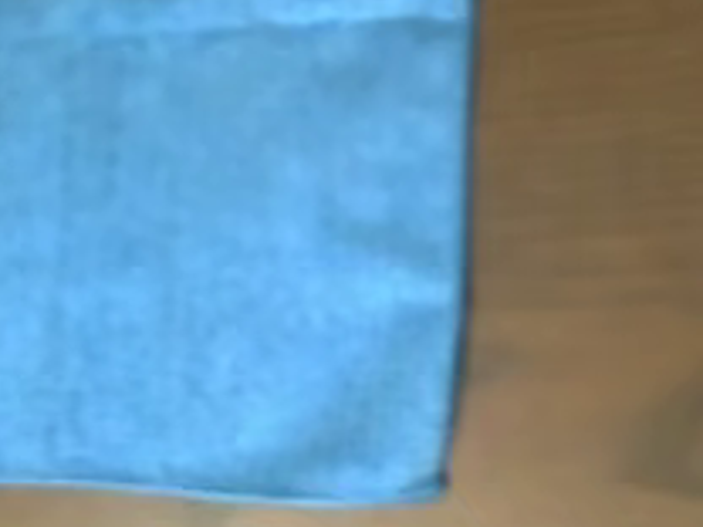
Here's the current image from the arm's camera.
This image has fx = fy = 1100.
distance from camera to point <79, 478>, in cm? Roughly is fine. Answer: 36 centimeters.
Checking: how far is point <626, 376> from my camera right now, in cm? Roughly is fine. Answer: 31 centimeters.
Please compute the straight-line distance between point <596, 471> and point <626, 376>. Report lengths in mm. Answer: 29 millimeters.
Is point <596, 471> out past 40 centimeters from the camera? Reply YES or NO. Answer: NO.
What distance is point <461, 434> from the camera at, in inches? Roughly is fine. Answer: 13 inches.
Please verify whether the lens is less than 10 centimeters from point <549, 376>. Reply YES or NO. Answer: NO.
